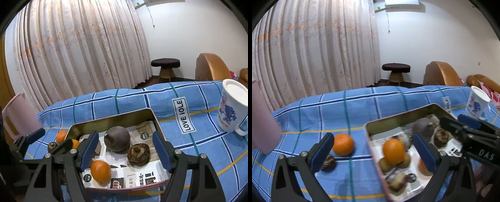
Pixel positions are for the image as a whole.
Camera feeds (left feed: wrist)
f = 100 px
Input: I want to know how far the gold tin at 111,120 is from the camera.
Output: 0.208m
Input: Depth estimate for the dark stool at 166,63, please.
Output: 1.502m
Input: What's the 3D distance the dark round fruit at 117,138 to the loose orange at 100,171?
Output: 0.062m
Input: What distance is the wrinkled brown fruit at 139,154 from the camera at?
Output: 0.139m
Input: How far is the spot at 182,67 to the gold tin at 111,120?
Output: 2.319m
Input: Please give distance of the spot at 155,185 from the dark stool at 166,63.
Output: 1.821m
